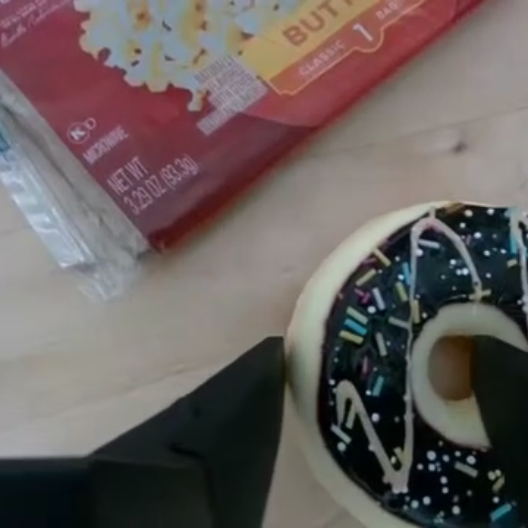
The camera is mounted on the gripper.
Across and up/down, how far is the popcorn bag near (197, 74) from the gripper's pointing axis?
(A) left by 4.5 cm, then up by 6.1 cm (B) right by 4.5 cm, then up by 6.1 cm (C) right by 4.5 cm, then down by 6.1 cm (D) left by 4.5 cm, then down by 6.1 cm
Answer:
(A) left by 4.5 cm, then up by 6.1 cm
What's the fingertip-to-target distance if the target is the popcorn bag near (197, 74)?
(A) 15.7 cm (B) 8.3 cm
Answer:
(B) 8.3 cm
